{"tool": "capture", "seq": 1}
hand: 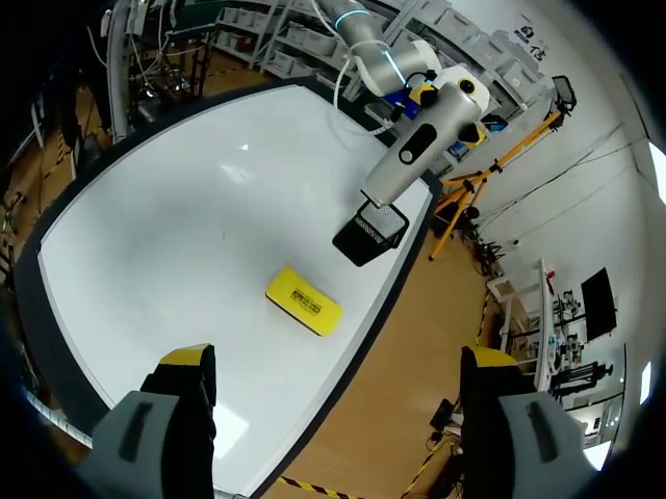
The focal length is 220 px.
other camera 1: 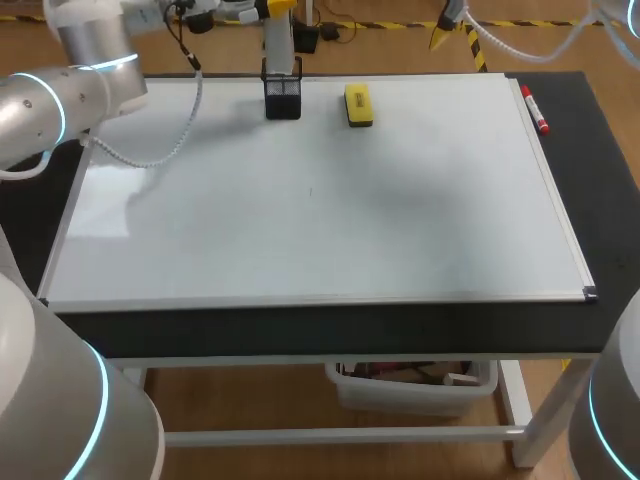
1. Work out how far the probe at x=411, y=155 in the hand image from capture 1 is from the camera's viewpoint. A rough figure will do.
0.22 m
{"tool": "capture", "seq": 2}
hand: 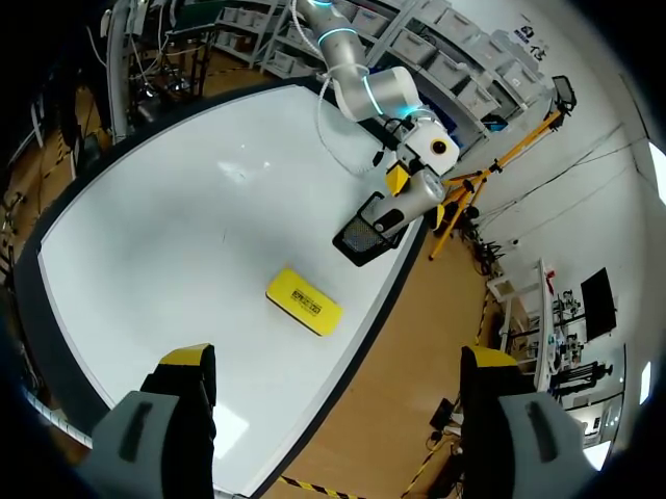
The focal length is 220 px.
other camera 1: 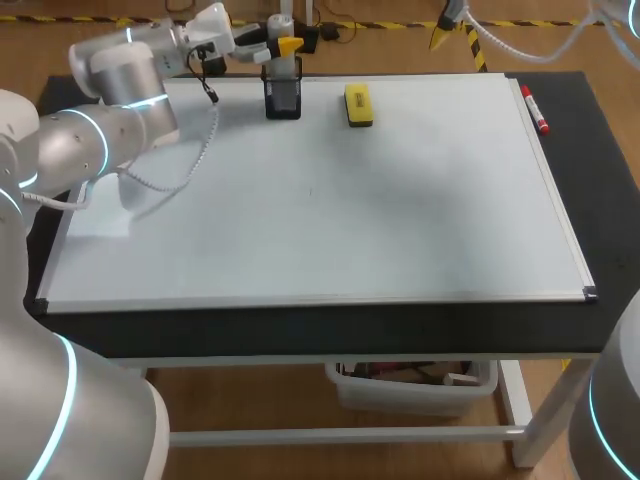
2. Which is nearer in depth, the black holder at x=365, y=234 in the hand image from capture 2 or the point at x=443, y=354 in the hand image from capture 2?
The black holder at x=365, y=234 in the hand image from capture 2
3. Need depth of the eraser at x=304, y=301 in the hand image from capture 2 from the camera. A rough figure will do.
0.30 m
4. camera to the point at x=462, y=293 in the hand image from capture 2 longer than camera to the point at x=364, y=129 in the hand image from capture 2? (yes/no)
Yes
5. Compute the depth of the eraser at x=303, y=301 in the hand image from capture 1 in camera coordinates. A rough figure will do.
0.30 m
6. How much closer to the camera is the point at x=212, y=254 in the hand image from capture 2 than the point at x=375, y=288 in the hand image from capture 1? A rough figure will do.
0.10 m
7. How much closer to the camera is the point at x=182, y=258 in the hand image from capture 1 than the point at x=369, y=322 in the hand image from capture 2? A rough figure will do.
0.10 m
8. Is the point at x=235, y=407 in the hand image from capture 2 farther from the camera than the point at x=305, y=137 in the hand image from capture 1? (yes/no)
No
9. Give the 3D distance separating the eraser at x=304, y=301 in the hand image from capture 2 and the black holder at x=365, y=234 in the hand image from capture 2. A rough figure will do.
0.13 m
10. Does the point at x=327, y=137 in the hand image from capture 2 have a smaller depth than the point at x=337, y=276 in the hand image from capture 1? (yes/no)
No
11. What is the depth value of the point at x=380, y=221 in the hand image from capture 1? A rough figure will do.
0.36 m
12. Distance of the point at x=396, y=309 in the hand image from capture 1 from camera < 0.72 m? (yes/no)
No
